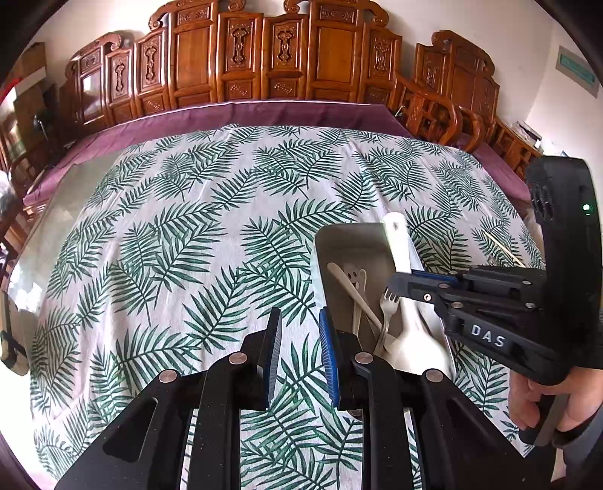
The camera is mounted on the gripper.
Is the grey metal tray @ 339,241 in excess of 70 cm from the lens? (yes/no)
no

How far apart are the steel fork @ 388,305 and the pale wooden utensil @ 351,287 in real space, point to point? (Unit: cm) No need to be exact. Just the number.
5

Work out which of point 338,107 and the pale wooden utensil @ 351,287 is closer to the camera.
pale wooden utensil @ 351,287

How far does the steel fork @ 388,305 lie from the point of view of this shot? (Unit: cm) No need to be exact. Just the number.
24

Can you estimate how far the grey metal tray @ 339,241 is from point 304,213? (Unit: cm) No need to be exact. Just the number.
9

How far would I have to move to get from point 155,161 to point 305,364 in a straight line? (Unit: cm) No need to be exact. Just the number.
50

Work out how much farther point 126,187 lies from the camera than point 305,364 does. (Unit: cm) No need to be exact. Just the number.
14

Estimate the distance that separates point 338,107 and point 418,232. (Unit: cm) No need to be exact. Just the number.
84

